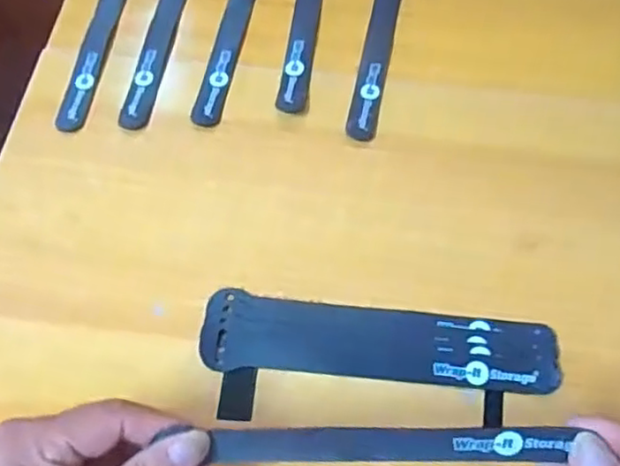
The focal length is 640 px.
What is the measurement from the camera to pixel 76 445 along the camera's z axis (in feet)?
0.86

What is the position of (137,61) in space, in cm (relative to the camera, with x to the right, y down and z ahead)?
(-12.4, -12.3, 46.3)

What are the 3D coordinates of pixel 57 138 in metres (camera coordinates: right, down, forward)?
(-0.170, -0.064, 0.435)

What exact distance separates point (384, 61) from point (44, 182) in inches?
9.64

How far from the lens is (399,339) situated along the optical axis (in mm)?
368

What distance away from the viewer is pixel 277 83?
17.72 inches

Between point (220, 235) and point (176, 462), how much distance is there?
0.527 ft

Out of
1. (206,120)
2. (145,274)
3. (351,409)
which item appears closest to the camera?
(351,409)

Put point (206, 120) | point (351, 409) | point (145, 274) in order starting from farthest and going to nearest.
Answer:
1. point (206, 120)
2. point (145, 274)
3. point (351, 409)

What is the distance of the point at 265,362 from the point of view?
365 mm

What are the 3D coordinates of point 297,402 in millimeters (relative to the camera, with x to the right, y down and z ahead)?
(-7, 95, 355)

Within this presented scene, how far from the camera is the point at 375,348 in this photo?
369 millimetres

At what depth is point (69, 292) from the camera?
0.39 metres

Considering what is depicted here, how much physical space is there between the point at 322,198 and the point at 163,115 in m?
0.13

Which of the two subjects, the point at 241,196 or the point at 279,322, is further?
the point at 241,196

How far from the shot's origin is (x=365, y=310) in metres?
0.38

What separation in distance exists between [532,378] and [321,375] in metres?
0.12

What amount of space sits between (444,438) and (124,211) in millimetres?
244

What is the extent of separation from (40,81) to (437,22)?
11.33 inches

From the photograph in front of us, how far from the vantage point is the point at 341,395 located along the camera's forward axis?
1.172ft

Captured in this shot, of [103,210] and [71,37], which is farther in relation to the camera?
[71,37]

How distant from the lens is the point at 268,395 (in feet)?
1.17

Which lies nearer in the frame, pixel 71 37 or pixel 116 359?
pixel 116 359
